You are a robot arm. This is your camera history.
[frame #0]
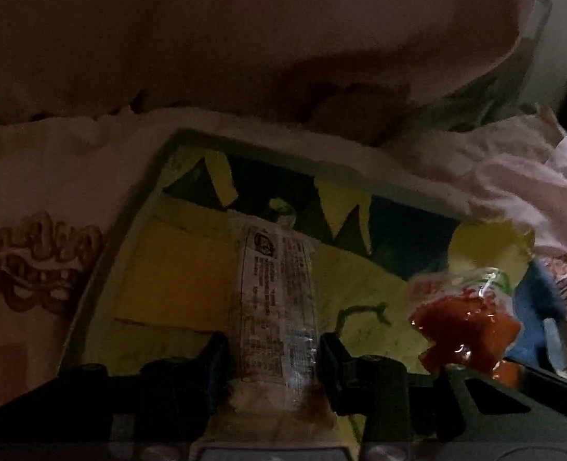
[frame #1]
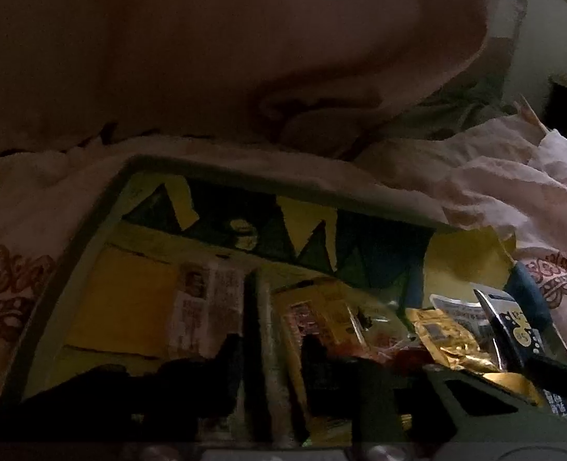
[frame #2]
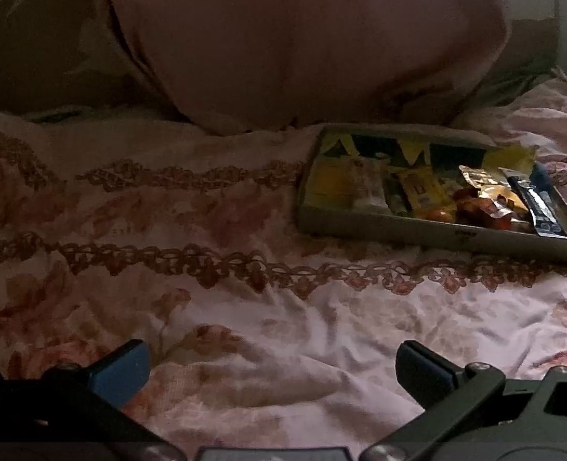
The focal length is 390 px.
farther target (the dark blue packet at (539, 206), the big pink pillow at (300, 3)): The big pink pillow.
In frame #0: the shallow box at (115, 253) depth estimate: 0.191 meters.
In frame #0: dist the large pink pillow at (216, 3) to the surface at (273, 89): 0.149 meters.
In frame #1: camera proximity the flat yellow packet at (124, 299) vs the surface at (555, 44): The flat yellow packet at (124, 299).
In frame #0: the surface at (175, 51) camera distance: 0.443 meters.
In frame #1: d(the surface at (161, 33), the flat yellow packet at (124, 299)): 0.358 meters.
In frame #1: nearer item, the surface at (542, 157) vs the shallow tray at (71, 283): The shallow tray at (71, 283).
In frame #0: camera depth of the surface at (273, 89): 0.518 meters.
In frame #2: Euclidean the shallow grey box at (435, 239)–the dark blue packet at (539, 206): 0.156 meters.
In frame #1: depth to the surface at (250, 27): 0.438 meters.
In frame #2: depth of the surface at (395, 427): 0.218 meters.
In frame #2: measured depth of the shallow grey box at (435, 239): 0.399 meters.
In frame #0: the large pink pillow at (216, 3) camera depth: 0.413 meters.
